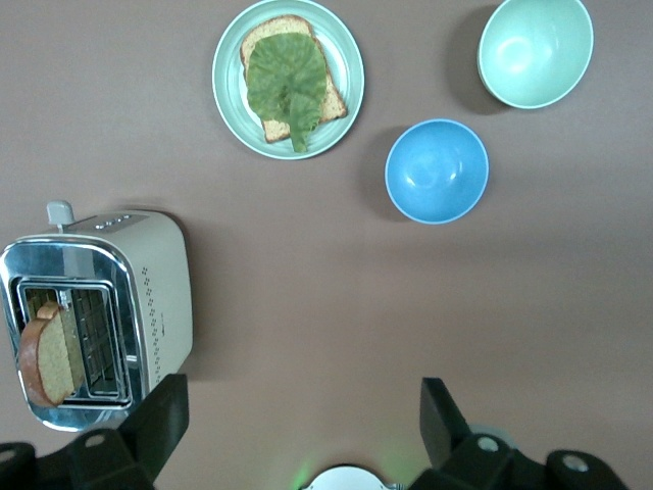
how far away is point x=365, y=437 from the camera in this shot
Report lengths in millimetres. Tell me briefly. Answer: Somewhere near 691 mm.
How far into the scene is point x=176, y=177, counting from the camera? Report lengths in millimetres. Tell me briefly. Answer: 572 mm.
Estimate the distance that separates point x=365, y=437 and point x=594, y=164. Report lengths in millimetres. Tell me briefly. Answer: I'd say 565 mm.
How far is point x=553, y=417 away from point x=150, y=118? Report lengths in millimetres. Tell me briefly. Answer: It's about 800 mm.
What's the distance between point x=185, y=88 and point x=176, y=177? Report lengths in millimetres. Tell me briefly. Answer: Around 123 mm.
Given 1200 mm, is point x=594, y=164 nearer the camera than that? Answer: Yes
What's the depth of point x=185, y=88 in this frame? Report lengths in millimetres. Tell me briefly. Answer: Approximately 539 mm.
